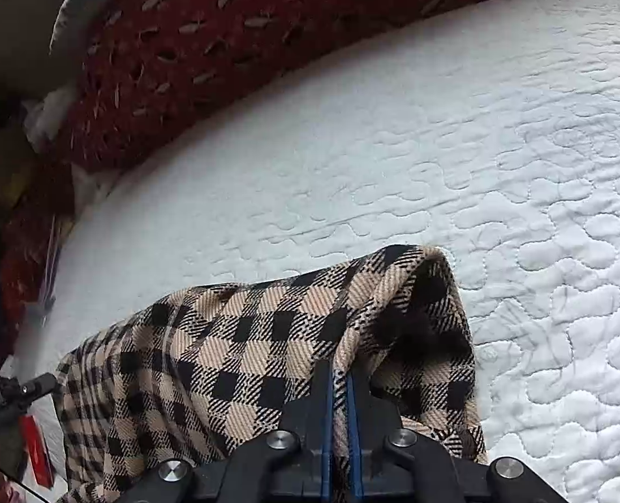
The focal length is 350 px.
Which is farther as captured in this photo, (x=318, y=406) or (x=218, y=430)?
(x=218, y=430)

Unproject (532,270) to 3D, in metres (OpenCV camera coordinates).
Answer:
(0.120, 0.009, 0.161)

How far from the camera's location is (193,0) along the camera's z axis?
1.300ft

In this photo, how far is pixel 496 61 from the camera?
25.5 centimetres

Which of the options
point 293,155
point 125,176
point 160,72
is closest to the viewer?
point 293,155

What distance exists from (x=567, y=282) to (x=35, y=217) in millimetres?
1234

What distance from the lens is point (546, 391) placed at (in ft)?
0.416

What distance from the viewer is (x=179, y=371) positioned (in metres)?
0.161

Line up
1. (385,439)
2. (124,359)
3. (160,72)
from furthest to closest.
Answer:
1. (160,72)
2. (124,359)
3. (385,439)

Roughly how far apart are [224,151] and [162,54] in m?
0.246

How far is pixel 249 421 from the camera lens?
0.400 feet

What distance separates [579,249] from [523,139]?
9.4cm

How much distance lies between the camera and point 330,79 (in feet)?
1.268

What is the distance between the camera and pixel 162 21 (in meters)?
0.425

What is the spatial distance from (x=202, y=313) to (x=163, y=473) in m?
0.125

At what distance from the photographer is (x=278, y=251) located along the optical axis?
0.928 ft

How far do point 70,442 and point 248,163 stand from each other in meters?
0.379

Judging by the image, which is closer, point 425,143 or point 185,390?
point 185,390

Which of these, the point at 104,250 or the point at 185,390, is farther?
the point at 104,250

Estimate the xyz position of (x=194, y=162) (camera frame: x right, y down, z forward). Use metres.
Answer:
(-0.166, -0.130, 0.473)

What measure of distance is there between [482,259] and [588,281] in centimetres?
6.4

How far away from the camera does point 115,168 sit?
2.370 feet

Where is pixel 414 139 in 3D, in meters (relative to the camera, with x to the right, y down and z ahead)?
(0.082, -0.090, 0.260)
